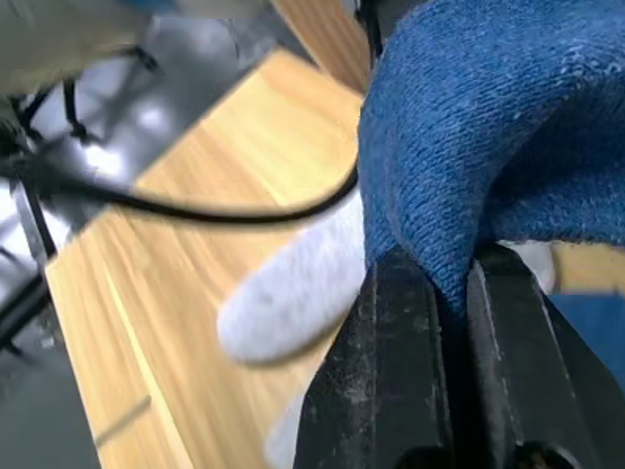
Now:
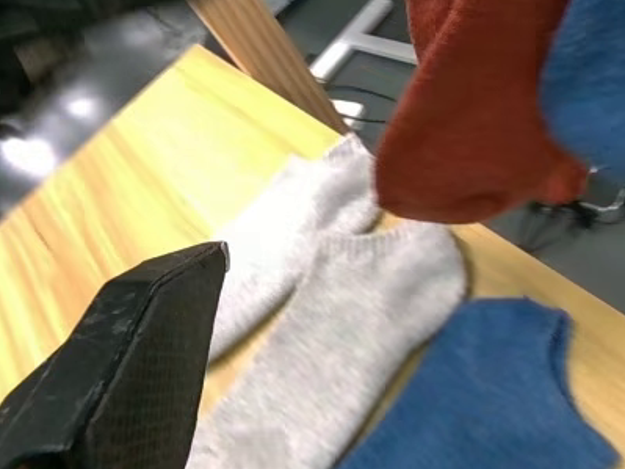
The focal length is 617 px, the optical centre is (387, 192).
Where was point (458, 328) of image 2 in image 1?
hidden
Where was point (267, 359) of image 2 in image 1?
hidden
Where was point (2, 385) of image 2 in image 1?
[102, 366]
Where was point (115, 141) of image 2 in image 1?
[202, 141]
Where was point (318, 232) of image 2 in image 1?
hidden
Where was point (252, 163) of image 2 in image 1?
[336, 160]
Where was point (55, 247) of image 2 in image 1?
[148, 239]
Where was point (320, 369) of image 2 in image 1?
hidden
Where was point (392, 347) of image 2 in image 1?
hidden
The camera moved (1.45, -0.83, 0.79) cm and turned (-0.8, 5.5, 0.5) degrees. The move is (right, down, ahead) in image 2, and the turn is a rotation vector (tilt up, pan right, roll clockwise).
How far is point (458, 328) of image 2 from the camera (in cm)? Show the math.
Same point in image 1: hidden, so can't triangulate
Depth: about 28.7 cm
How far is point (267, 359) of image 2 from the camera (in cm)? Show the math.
Same point in image 1: hidden, so can't triangulate
Depth: about 31.6 cm
